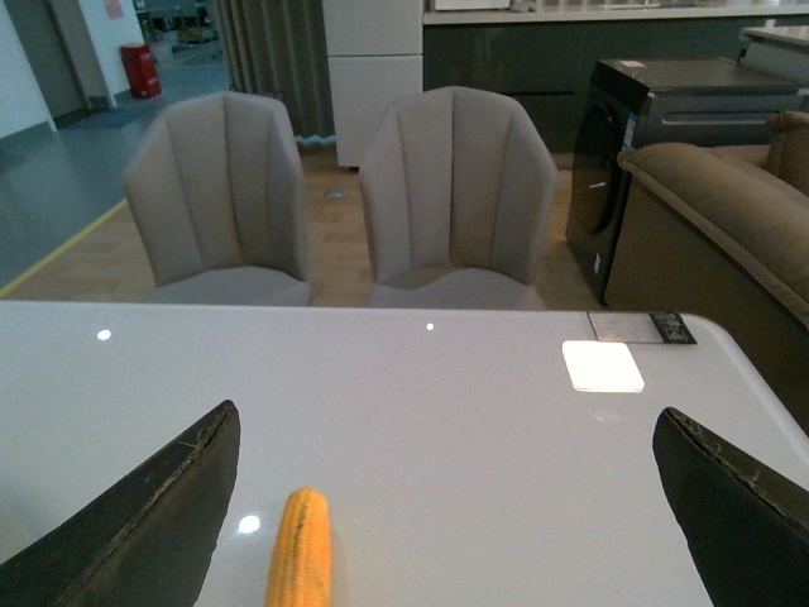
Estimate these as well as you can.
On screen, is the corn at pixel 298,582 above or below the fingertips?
below
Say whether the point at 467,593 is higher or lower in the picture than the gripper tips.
lower
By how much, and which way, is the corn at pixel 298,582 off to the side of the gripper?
left: 8.4 centimeters
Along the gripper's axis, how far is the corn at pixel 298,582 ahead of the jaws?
about 13.5 centimeters
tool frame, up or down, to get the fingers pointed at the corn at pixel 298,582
down
